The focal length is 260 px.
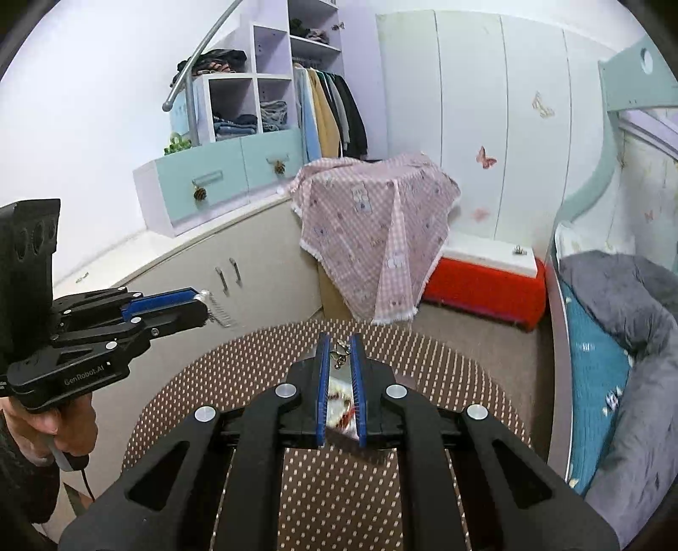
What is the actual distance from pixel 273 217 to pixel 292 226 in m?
0.119

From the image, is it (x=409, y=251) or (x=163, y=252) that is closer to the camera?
(x=163, y=252)

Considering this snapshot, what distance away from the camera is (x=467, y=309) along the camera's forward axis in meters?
1.372

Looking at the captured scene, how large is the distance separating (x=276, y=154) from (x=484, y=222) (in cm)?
124.1

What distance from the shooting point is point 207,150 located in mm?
787

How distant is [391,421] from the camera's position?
0.218 ft

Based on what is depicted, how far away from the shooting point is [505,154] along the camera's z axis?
44.52 inches

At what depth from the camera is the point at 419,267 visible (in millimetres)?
1222

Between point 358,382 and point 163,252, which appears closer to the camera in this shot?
point 358,382

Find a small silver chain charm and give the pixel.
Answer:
(340, 354)

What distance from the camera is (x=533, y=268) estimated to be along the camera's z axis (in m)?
1.081

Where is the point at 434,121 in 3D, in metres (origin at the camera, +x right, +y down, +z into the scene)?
(0.567, -0.904, 1.256)

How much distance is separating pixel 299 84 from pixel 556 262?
1.621 m

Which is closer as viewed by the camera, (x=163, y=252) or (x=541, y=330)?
(x=163, y=252)

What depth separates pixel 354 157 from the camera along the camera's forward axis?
1.407 metres

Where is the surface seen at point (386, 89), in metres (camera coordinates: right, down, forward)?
(0.300, -1.142, 1.284)

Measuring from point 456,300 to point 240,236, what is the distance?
116.9cm

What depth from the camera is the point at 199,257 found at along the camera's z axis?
2.598 feet
